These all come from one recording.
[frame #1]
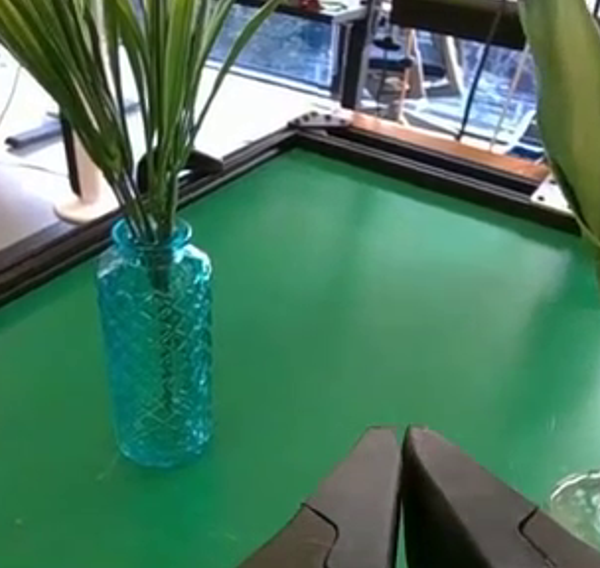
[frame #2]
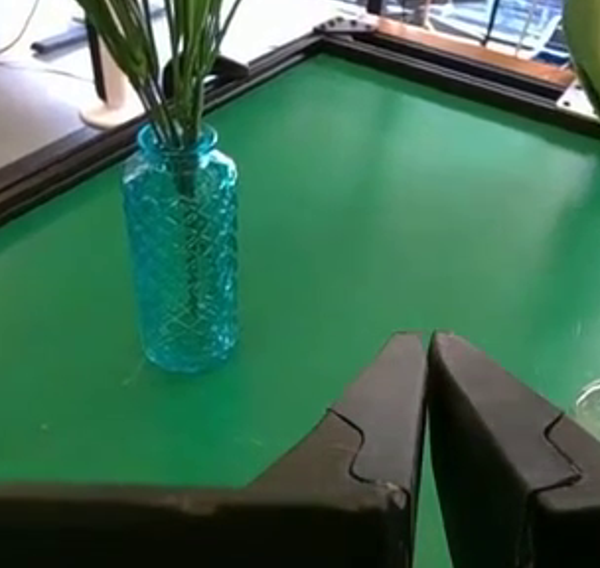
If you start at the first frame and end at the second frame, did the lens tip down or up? down
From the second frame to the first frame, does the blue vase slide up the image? no
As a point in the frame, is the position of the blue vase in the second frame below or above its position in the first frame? above
